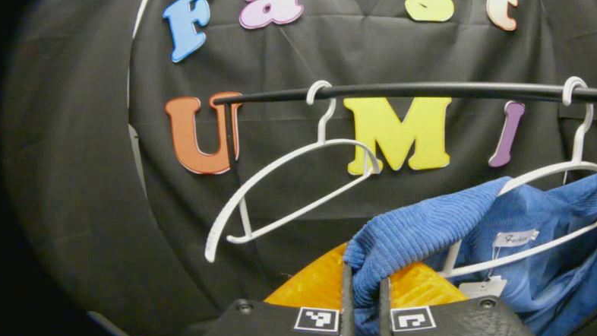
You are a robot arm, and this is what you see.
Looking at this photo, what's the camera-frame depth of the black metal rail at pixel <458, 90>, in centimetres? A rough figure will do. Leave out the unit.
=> 17
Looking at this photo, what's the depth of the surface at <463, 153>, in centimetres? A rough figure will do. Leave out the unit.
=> 59
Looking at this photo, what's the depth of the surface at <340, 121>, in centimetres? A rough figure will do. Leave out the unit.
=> 64
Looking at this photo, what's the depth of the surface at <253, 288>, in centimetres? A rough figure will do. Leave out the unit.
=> 88
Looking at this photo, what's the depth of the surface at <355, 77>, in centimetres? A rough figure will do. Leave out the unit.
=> 61
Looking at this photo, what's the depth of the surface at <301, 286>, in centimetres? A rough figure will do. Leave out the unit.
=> 10
